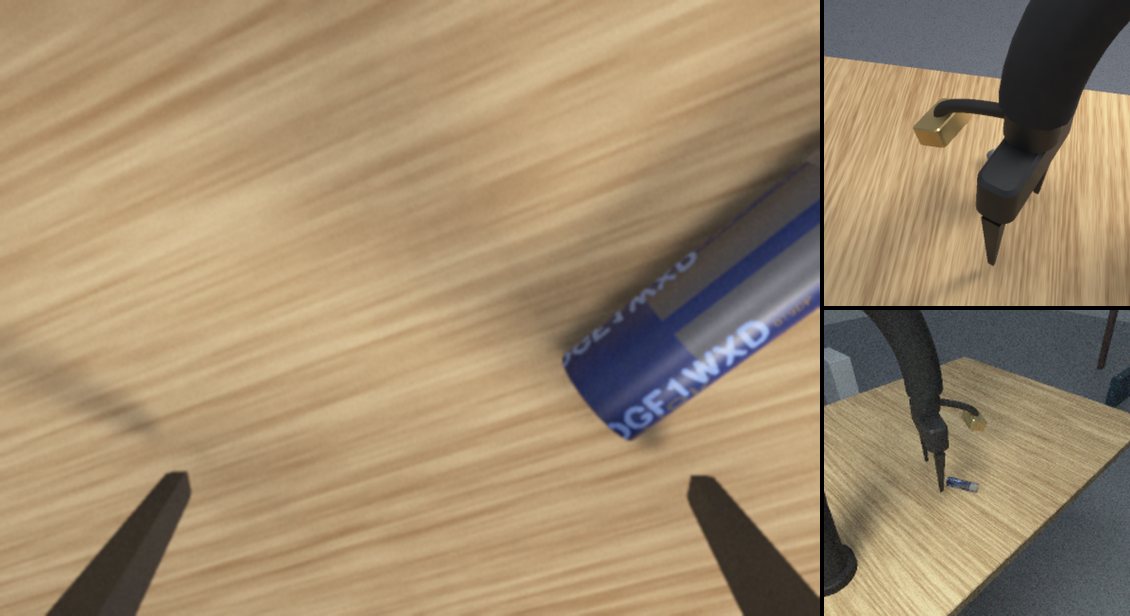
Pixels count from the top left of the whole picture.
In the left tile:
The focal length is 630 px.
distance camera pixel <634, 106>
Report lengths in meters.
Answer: Depth: 0.11 m.
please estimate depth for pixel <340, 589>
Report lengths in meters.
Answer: Maybe 0.17 m.
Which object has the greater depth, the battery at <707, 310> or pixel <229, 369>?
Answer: Pixel <229, 369> is deeper.
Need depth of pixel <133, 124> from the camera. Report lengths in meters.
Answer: Approximately 0.12 m.
